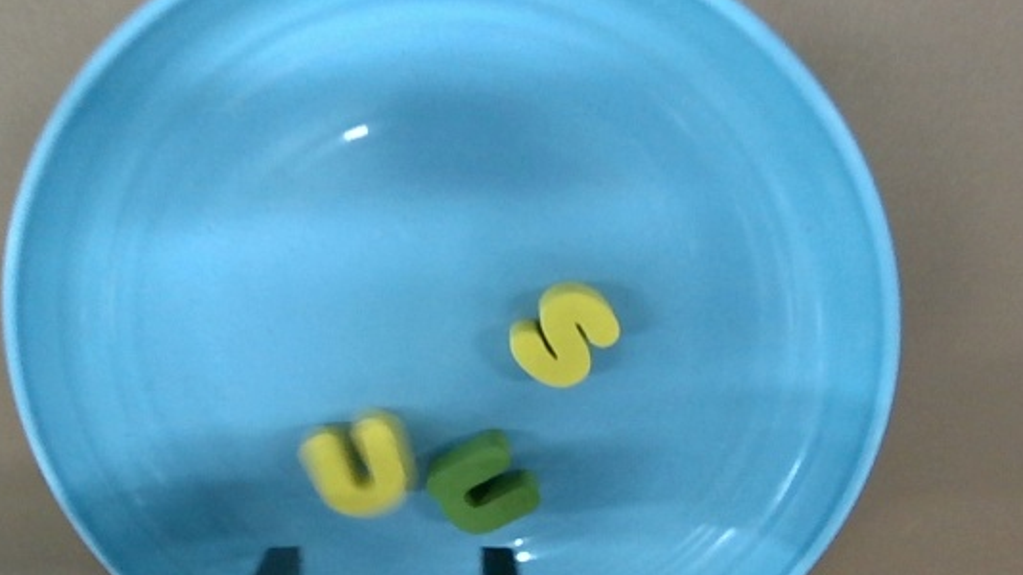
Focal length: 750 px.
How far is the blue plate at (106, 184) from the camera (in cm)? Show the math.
Actual size ~ 19.1 cm
Edge pixels: (23, 427), (872, 182)
Size in the image = sqrt((872 - 23)**2 + (427 - 182)**2) = 884 px
Distance = focal length * actual size / size in the image = 750 * 19.1 / 884 = 16.2 cm
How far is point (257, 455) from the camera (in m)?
0.194
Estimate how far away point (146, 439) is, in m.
0.187
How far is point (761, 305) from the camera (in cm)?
16.8
